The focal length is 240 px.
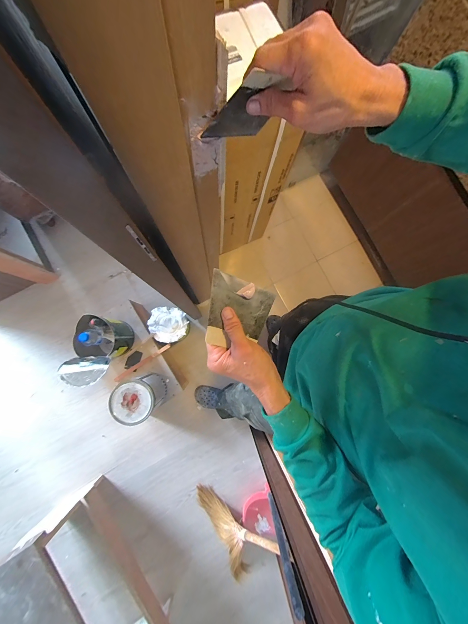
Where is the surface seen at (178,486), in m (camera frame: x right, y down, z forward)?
(-0.299, 0.941, 1.307)

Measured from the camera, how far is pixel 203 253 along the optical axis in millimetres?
687

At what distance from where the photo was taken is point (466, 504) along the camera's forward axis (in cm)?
17.3

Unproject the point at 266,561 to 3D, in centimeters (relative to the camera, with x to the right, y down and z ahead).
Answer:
(16.8, 127.0, 123.2)

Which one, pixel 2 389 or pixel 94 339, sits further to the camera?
pixel 2 389

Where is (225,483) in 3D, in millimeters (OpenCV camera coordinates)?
(-43, 912, 1290)

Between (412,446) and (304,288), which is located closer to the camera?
(412,446)

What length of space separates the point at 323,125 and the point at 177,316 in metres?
0.986

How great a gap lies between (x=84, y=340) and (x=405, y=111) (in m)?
1.039

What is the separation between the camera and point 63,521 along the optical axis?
1131 millimetres

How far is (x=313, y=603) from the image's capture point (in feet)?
1.350

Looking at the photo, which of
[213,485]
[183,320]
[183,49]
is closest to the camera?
[183,49]

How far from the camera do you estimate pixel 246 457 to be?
130.4 centimetres

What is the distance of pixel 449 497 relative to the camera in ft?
0.607

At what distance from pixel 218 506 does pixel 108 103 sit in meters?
1.583

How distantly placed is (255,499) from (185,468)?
0.394m

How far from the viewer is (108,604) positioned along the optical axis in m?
1.355

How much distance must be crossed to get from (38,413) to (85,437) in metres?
0.277

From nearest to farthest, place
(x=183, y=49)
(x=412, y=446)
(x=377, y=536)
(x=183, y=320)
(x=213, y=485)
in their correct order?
(x=183, y=49) → (x=412, y=446) → (x=377, y=536) → (x=183, y=320) → (x=213, y=485)

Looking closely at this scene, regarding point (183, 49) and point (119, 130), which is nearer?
point (183, 49)

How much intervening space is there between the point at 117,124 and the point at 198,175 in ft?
0.503

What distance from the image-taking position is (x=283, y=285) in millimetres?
1478

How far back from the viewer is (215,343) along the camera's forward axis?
33.3 centimetres
